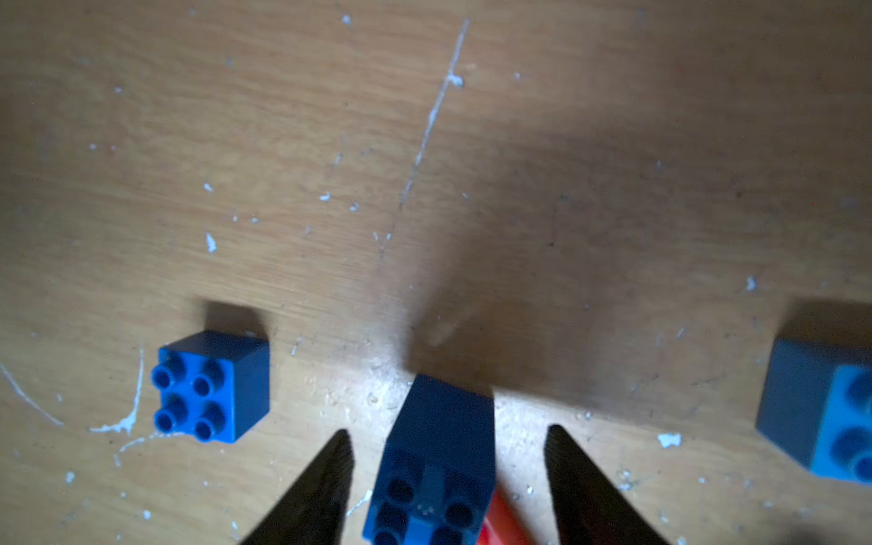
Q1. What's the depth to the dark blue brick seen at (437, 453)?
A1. Along the camera's viewing axis, the dark blue brick seen at (437, 453) is 8.4 cm out.

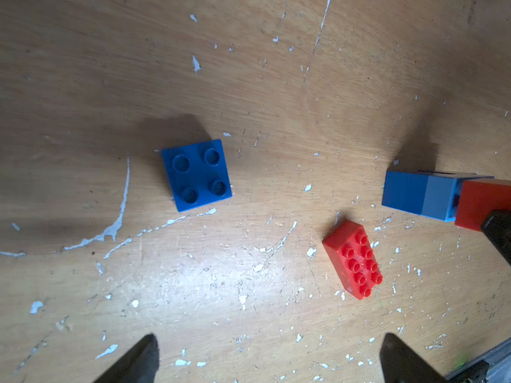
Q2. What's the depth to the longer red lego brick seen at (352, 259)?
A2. Along the camera's viewing axis, the longer red lego brick seen at (352, 259) is 20.2 cm out.

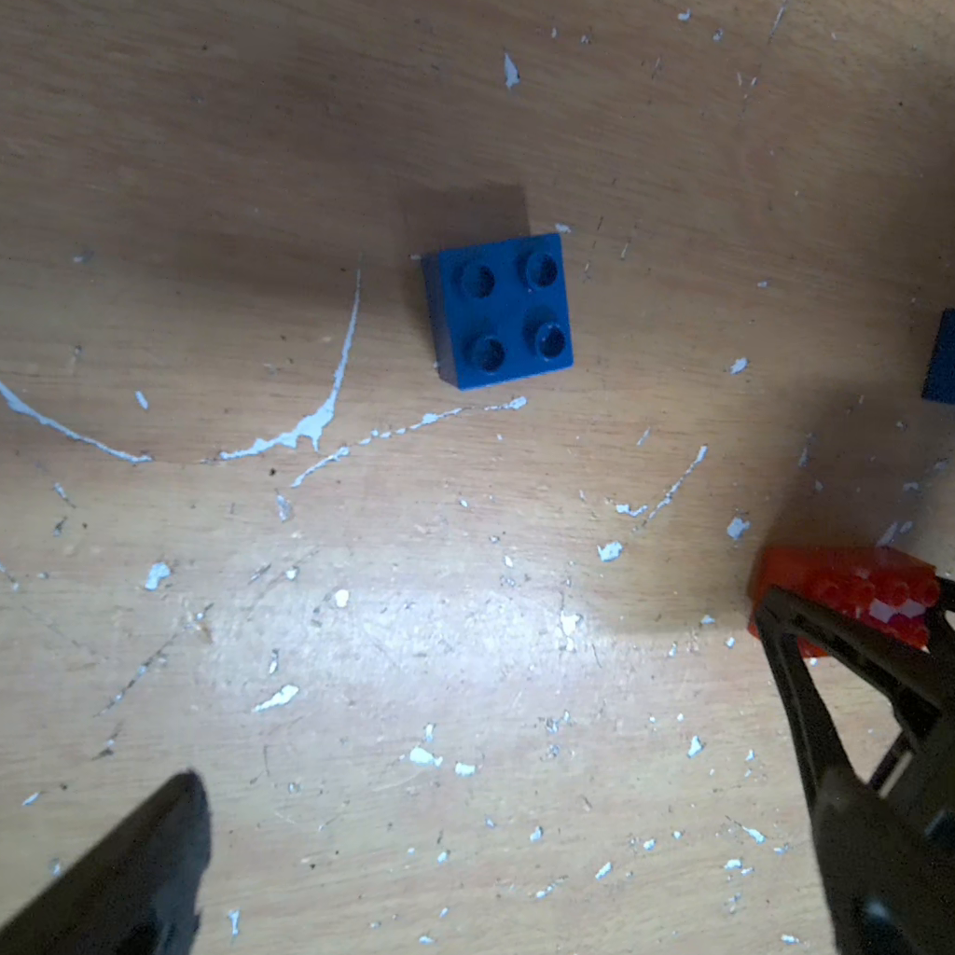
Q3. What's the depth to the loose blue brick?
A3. Along the camera's viewing axis, the loose blue brick is 15.3 cm out.

